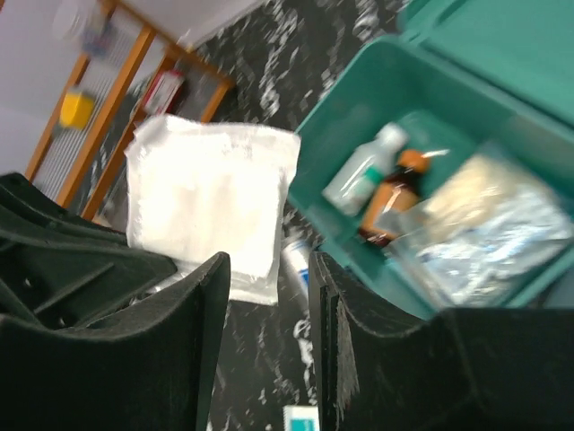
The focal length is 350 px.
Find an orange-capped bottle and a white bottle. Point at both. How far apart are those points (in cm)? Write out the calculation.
Orange-capped bottle: pixel (397, 193), depth ≈ 33.8 cm
White bottle: pixel (343, 192), depth ≈ 36.8 cm
Difference in the image plane ≈ 4.7 cm
Depth difference = 36.8 - 33.8 = 3.0 cm
Distance = √(difference in the image plane² + depth difference²) = √(4.7² + 3.0²) = 5.6 cm
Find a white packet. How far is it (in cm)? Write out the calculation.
Position in the image: (208, 184)
Opposite edges: (129, 194), (281, 217)
Span in the image = √((281 - 129)² + (217 - 194)²) = 154 px
Physical span ≈ 8.7 cm
Depth = focal length × physical span / span in the image = 350 × 8.7 / 154 = 19.8 cm
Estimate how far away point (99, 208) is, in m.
0.69
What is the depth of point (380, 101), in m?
0.35
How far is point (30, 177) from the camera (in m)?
0.52
